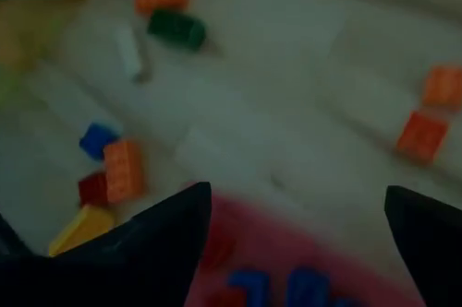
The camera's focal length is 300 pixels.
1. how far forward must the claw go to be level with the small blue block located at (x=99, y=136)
Approximately 9.0 in.
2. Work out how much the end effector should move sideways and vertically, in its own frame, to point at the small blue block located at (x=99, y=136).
The gripper should go 8.3 in left and 2.3 in down.
